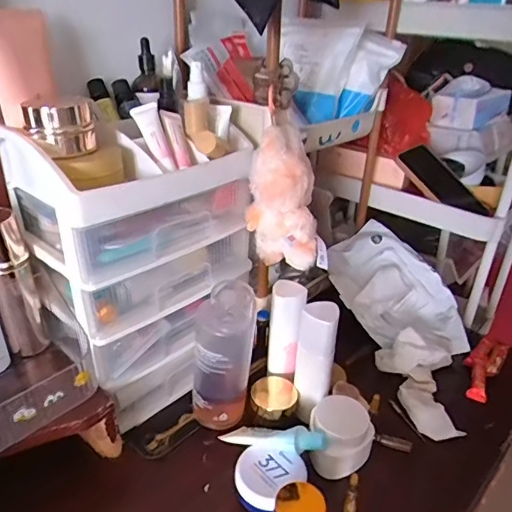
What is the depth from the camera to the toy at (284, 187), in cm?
53.8
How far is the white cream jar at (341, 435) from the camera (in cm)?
51.4
